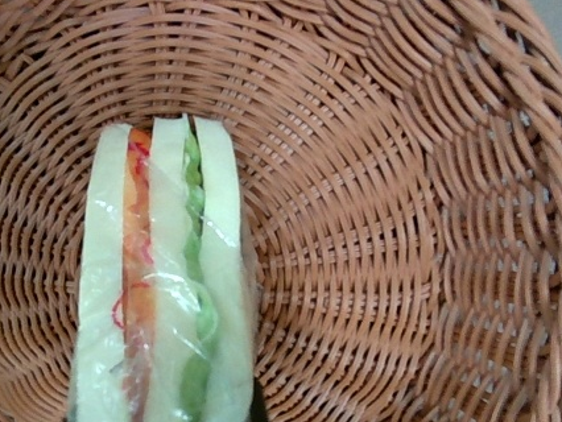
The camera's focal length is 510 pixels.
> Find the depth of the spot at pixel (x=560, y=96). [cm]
15.5 cm.
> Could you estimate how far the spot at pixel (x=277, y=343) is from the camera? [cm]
21.4 cm.
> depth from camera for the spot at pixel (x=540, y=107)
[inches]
6.1 in.
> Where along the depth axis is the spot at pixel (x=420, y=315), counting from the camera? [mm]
210 mm.
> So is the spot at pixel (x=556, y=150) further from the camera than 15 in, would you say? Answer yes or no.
No.
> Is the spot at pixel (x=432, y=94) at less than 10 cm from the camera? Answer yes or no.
No.
